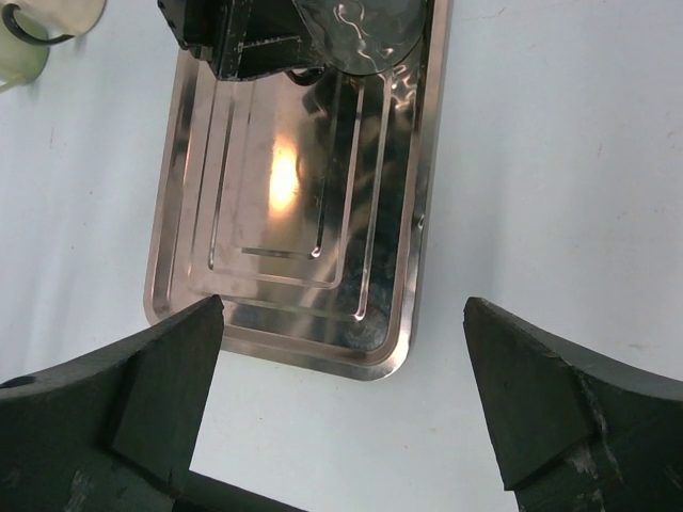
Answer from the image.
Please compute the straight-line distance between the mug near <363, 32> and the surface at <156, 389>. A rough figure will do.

Around 27 cm.

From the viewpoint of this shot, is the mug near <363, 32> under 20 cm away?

No.

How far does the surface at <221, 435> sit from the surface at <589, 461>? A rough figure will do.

Around 35 cm.

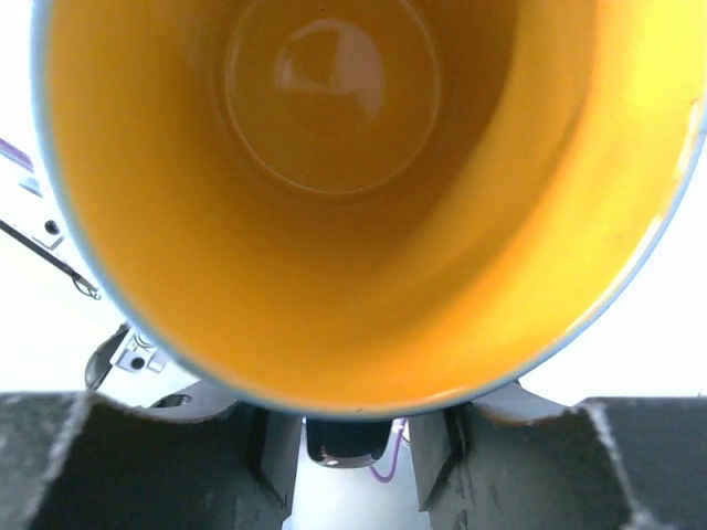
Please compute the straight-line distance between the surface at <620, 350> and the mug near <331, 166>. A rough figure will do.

Around 40 cm.

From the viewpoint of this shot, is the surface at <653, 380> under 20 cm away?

No.

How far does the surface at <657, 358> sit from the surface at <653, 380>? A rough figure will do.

Around 2 cm.

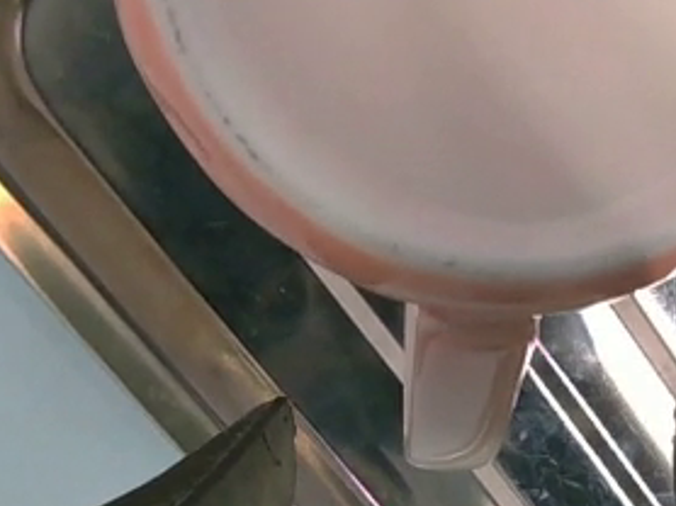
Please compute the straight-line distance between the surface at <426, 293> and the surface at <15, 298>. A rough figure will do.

Around 12 cm.

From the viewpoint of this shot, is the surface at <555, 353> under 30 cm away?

Yes.

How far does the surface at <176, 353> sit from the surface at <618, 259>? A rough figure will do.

Around 11 cm.

